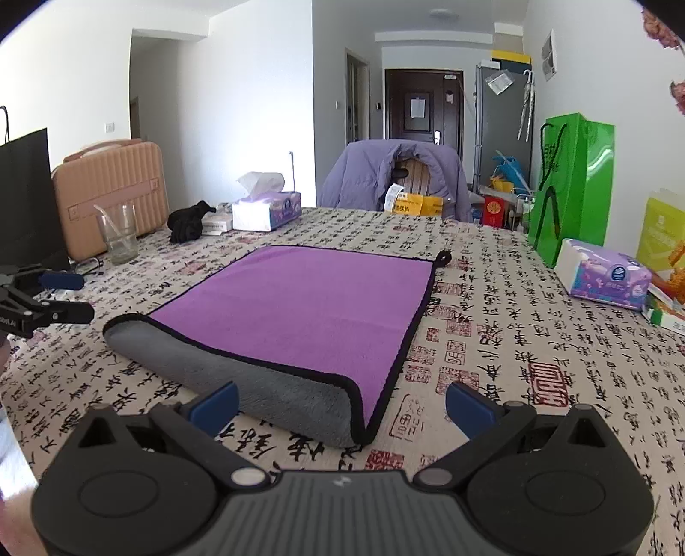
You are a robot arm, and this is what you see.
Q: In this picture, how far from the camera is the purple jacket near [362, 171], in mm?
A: 1111mm
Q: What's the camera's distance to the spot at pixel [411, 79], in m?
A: 3.837m
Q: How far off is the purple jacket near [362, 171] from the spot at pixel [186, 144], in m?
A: 3.237m
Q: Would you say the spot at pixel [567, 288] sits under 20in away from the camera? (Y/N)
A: Y
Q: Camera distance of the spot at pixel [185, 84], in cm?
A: 275.1cm
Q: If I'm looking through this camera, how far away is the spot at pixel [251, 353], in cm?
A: 27.4cm
